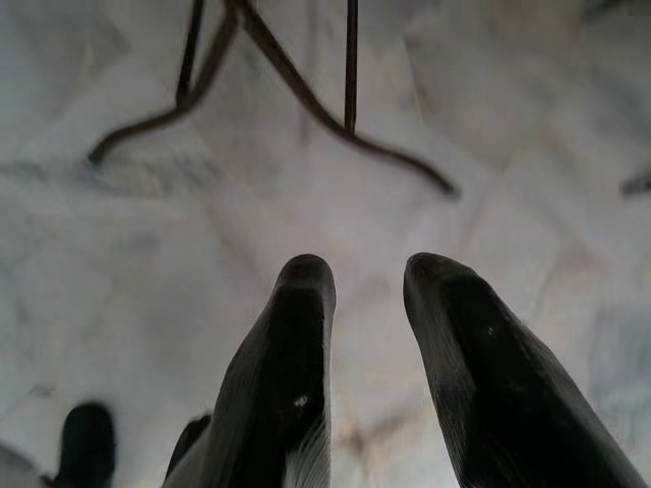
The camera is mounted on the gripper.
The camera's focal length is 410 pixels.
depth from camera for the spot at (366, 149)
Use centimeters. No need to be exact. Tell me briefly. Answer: The camera is separated from the spot at (366, 149) by 63 centimeters.
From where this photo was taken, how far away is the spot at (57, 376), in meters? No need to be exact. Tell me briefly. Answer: The spot at (57, 376) sits 0.61 meters from the camera.
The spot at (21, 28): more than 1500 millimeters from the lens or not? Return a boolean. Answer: false
